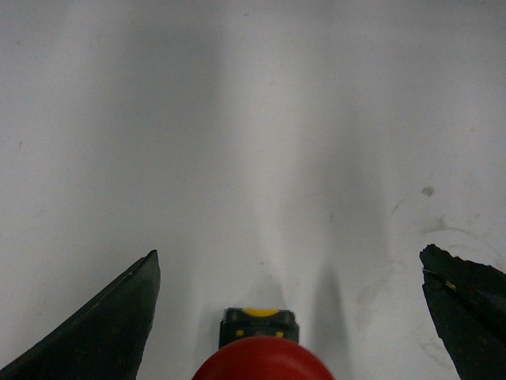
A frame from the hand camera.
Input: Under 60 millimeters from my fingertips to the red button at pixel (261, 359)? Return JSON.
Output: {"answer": true}
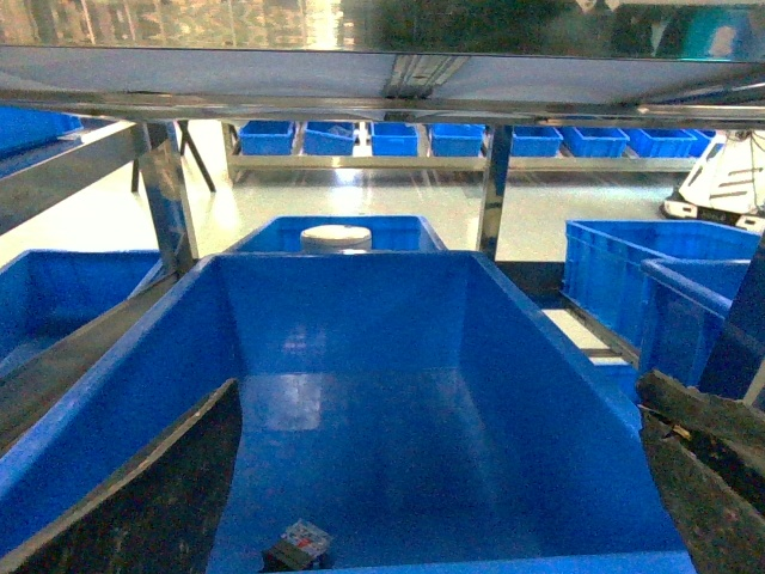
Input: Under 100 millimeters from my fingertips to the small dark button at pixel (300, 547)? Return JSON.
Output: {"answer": false}
